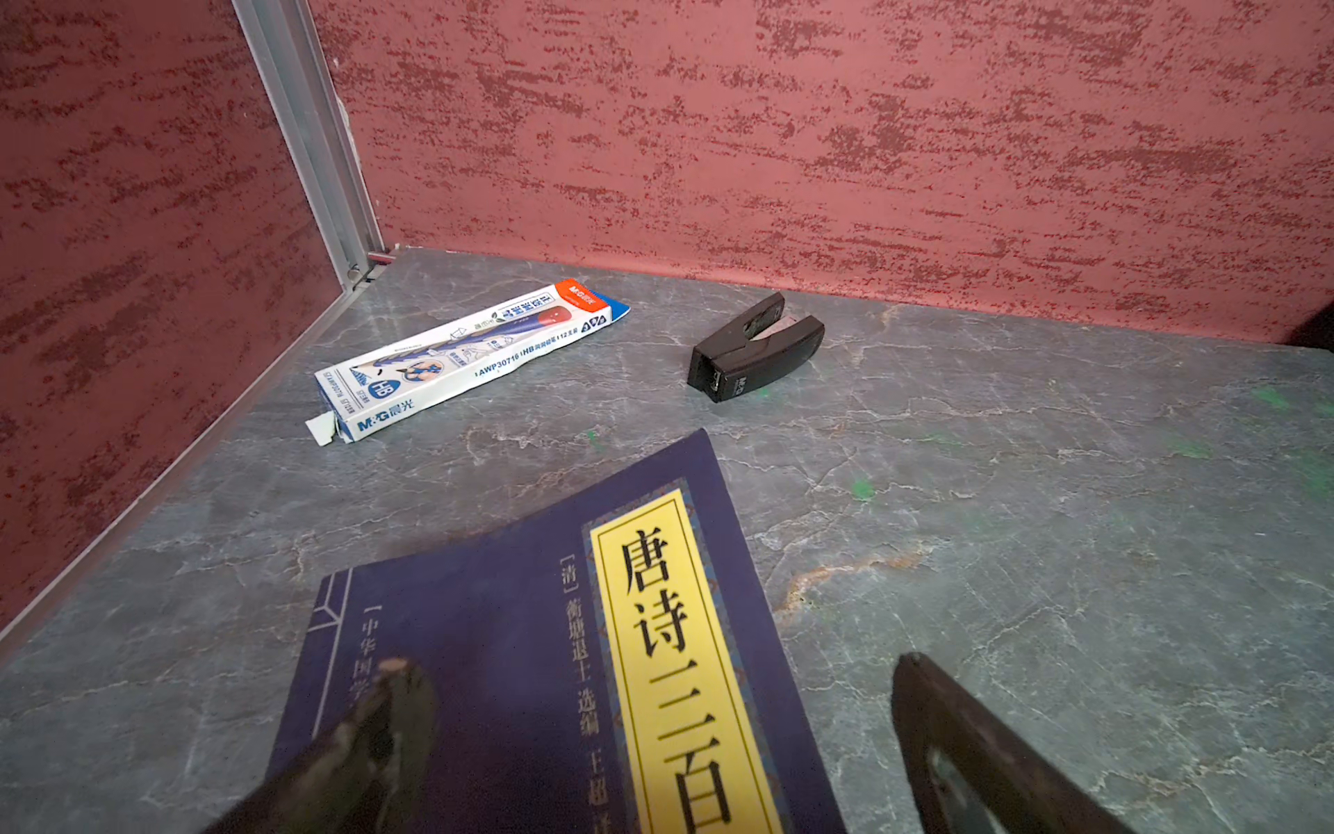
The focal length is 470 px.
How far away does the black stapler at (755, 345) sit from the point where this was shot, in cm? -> Approx. 30.9 cm.
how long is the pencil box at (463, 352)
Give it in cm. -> Approx. 18.6 cm.
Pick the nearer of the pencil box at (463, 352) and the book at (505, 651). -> The book.
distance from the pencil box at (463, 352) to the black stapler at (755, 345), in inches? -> Approx. 7.4 in.
